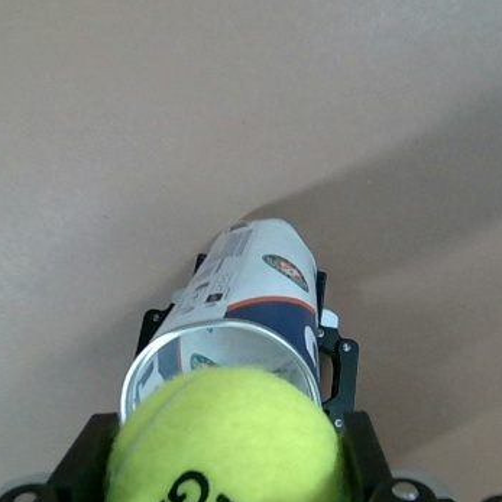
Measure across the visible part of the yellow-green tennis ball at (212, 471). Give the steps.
Real size ≈ 5.8 cm
Endpoints: (107, 471), (345, 471)
Size in the image = 345 - 107 = 238 px
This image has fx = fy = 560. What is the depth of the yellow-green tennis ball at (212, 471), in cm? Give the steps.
Distance from the camera = focal length × real size / size in the image = 560 × 5.8 / 238 = 13.6 cm
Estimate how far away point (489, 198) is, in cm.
38.4
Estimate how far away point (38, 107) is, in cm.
39.1
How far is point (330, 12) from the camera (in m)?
0.364
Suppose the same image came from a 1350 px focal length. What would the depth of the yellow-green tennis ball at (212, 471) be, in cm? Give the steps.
Distance from the camera = focal length × real size / size in the image = 1350 × 5.8 / 238 = 32.9 cm
